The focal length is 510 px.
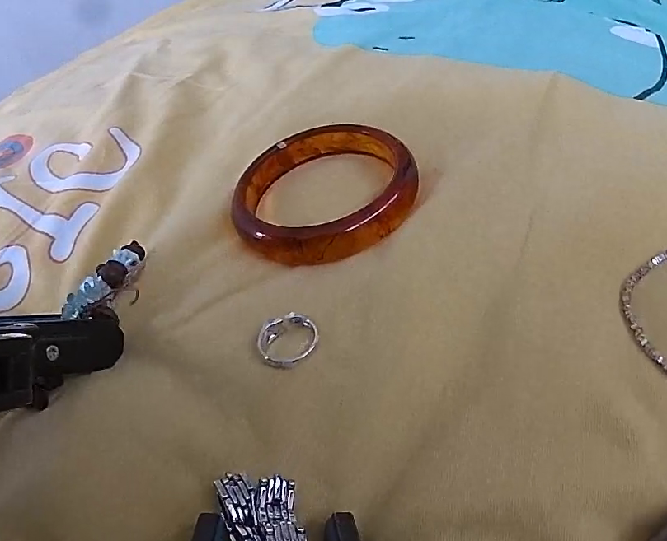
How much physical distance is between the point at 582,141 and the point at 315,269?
13.6 cm

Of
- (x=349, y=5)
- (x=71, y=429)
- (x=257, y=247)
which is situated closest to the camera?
(x=71, y=429)

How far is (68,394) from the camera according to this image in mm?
142

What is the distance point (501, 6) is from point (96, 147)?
1.216ft

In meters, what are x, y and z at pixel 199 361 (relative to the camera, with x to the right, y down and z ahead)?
(-0.039, 0.026, 0.145)

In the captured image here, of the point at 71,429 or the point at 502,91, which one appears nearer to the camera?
the point at 71,429

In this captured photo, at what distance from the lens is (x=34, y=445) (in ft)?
0.419

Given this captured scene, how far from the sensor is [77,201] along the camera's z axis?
24.2 centimetres

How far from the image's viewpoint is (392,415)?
12.0 centimetres

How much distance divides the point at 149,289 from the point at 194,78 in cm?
23.4

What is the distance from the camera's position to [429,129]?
0.222 metres

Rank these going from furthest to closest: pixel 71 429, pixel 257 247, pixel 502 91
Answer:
pixel 502 91
pixel 257 247
pixel 71 429

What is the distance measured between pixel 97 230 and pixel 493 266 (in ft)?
0.555

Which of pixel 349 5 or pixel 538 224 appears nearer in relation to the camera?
pixel 538 224

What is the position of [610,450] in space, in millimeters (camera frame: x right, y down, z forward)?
(67, 38, 103)

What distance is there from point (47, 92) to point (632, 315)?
573 mm

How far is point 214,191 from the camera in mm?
221

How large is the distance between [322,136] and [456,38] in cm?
18.4

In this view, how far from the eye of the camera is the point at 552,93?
0.241 metres

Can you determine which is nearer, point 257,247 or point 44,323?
point 44,323

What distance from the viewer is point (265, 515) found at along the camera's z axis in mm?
100

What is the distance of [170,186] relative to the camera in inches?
9.19

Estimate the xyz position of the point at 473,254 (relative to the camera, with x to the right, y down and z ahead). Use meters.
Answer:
(0.044, -0.007, 0.159)
